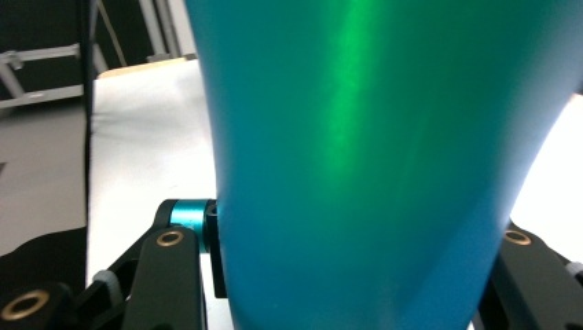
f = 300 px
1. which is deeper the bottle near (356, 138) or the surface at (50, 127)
surface at (50, 127)
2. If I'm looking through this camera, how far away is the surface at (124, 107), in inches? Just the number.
13.8
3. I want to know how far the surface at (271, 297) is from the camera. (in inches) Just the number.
2.4
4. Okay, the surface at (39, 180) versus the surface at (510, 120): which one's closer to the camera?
surface at (510, 120)
